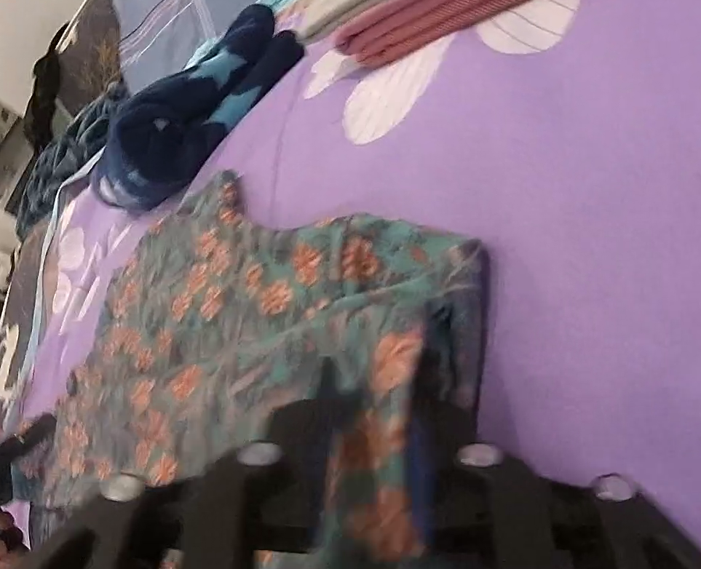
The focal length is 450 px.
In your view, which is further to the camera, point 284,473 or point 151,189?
point 151,189

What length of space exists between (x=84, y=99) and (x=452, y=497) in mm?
1500

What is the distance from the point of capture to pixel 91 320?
435 mm

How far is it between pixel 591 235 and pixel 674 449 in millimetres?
58

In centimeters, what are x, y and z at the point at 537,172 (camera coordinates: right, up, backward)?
(5.5, 3.2, -12.1)

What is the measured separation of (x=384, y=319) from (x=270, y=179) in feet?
0.465

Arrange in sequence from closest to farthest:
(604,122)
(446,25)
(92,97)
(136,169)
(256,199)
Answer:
(604,122), (446,25), (256,199), (136,169), (92,97)

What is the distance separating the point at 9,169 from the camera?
9.795ft

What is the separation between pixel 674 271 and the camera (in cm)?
8.3

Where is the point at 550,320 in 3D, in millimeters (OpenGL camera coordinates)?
(49, -9, -103)

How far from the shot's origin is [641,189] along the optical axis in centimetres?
9.6

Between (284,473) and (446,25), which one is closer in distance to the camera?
(284,473)

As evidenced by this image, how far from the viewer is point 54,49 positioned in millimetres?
1061

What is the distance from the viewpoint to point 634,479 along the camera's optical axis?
0.241 ft

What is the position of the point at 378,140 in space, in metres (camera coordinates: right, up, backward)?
(0.012, 0.061, -0.183)

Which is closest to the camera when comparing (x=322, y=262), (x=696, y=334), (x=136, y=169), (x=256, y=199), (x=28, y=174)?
(x=696, y=334)

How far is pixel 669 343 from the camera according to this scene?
7.9 centimetres

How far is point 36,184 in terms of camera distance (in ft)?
3.443

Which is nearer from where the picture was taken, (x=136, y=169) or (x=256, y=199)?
(x=256, y=199)

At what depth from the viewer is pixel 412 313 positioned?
0.115 meters

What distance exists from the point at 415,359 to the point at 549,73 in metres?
0.108

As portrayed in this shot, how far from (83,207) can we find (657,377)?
0.874 meters

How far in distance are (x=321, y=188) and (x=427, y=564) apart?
0.157 m
